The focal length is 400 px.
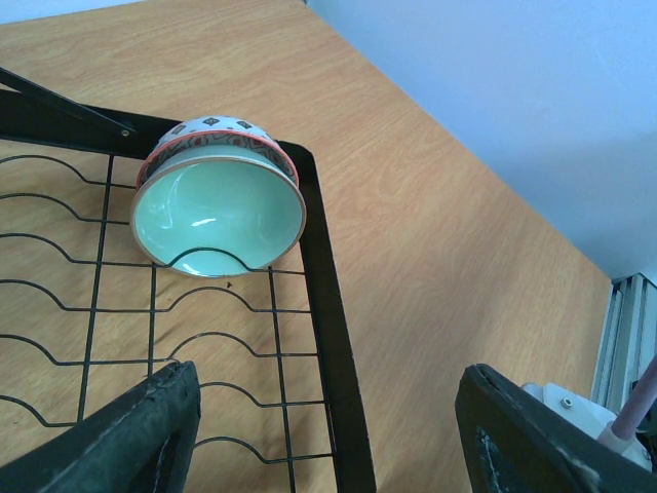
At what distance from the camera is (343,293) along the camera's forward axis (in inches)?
15.19

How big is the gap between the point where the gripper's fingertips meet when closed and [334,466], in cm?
22.1

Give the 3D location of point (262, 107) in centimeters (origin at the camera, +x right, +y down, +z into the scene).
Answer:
(-7.4, -16.0, 47.3)

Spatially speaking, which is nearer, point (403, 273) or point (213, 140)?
point (213, 140)

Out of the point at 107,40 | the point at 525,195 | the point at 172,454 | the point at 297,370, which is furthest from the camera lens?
the point at 525,195

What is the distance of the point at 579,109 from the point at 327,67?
0.352 metres

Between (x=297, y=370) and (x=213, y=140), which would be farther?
(x=297, y=370)

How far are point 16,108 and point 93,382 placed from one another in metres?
0.205

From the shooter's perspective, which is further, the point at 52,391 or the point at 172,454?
the point at 52,391

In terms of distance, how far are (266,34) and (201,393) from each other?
0.475 metres

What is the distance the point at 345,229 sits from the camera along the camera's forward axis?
0.427m

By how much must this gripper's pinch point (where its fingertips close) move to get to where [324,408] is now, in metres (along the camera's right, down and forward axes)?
(-0.001, 0.098, 0.225)

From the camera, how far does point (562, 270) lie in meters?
0.552

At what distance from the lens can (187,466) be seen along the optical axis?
0.089 meters

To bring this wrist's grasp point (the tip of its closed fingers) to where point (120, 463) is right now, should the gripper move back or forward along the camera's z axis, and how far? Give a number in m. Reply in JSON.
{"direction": "back", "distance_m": 0.034}

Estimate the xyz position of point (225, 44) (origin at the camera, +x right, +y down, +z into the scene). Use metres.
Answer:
(-0.126, -0.250, 0.503)

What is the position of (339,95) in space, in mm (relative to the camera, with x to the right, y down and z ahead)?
(19, -202, 547)

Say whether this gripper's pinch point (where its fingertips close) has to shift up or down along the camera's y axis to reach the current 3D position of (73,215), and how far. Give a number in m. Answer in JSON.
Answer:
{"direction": "up", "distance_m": 0.056}

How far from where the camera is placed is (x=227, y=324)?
32.3cm

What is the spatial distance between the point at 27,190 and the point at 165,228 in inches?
4.67

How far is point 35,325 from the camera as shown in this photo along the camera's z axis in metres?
0.268

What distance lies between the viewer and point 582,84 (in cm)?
52.9

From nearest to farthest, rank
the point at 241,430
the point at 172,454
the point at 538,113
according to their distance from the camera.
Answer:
the point at 172,454
the point at 241,430
the point at 538,113

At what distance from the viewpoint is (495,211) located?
0.558 m

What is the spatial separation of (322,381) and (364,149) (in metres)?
0.308

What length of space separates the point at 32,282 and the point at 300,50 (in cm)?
44.5

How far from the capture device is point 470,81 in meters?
0.606
